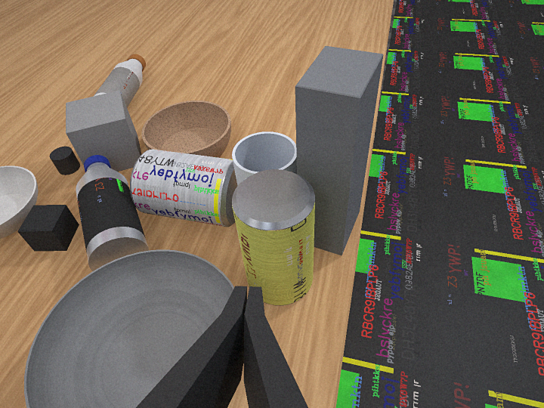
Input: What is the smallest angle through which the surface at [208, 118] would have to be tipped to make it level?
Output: 69 deg
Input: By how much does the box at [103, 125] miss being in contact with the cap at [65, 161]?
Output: 1.3 centimetres
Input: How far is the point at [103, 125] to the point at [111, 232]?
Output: 16.2 centimetres
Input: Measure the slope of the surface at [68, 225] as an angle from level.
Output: 90 deg
